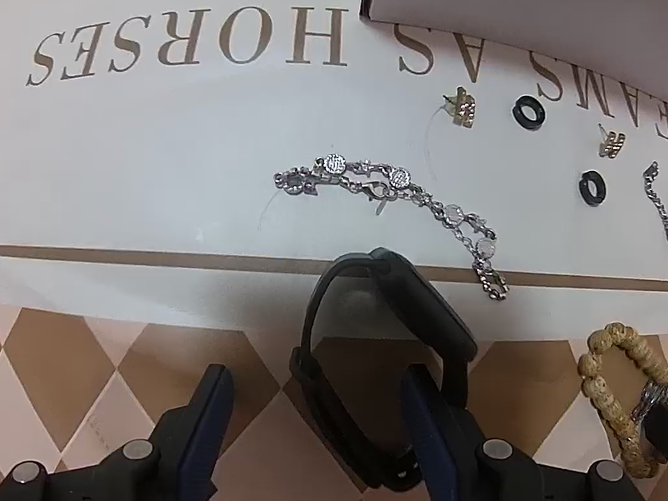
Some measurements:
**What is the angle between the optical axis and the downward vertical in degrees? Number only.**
5

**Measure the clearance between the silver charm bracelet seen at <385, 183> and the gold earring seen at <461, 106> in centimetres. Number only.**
2.7

